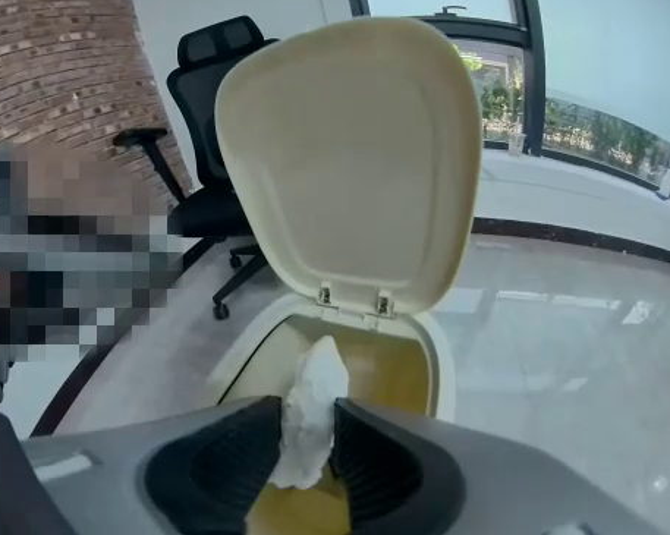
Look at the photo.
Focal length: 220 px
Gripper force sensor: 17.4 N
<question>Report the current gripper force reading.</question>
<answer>The gripper force reading is 17.4 N.</answer>
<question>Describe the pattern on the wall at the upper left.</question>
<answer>Rows of reddish-brown bricks</answer>
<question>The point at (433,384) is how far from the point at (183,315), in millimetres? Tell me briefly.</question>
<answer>Best guess: 1013 mm.</answer>
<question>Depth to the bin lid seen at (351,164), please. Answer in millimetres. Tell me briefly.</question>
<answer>About 155 mm.</answer>
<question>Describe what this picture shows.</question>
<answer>A gripper holds a crumpled white wad over an open cream-colored bin, with a black office chair, a brick wall and windows in the background.</answer>
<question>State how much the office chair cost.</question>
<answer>Can't tell from the photo</answer>
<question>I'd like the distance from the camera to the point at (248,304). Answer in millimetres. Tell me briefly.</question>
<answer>Maybe 855 mm.</answer>
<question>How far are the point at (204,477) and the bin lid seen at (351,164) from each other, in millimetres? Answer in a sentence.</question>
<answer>That's roughly 191 mm.</answer>
